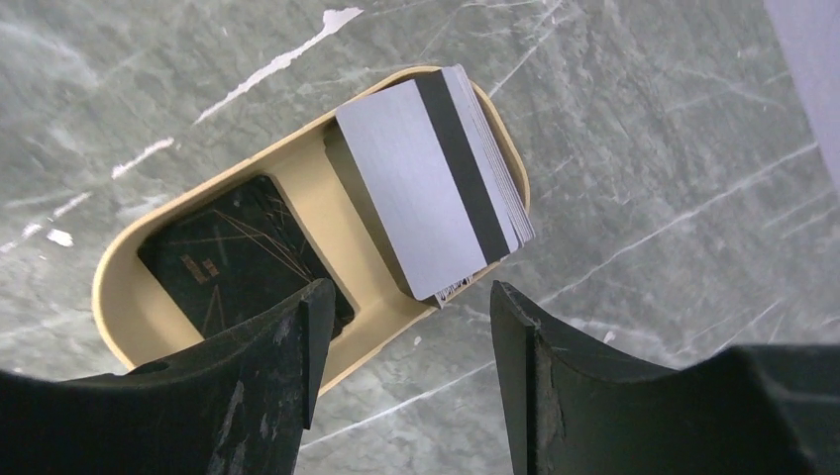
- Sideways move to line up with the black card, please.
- left by 84 millimetres
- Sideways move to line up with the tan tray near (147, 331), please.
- left by 118 millimetres
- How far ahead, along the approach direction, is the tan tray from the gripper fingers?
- approx. 6 millimetres
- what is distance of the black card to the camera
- approx. 197 millimetres
